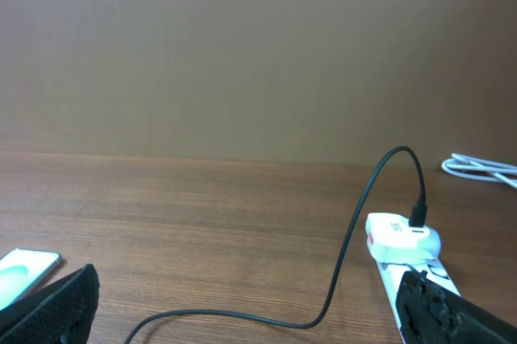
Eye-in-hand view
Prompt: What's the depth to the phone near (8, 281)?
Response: That's 33.2 cm.

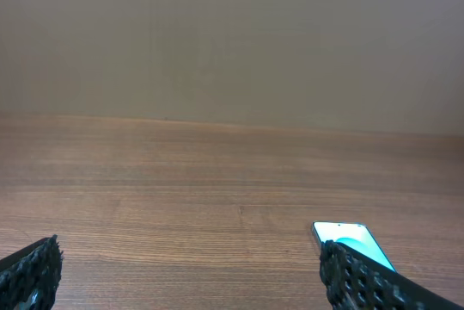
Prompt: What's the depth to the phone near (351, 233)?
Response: That's 34.4 cm.

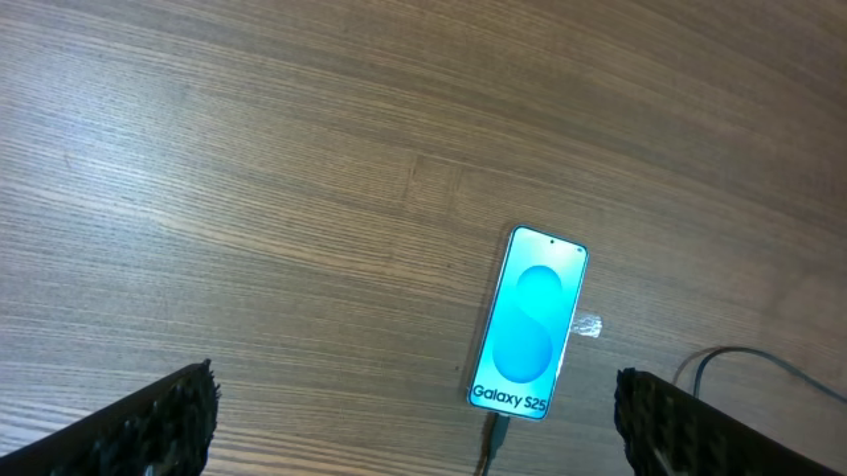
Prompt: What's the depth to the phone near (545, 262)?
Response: That's 34.6 cm.

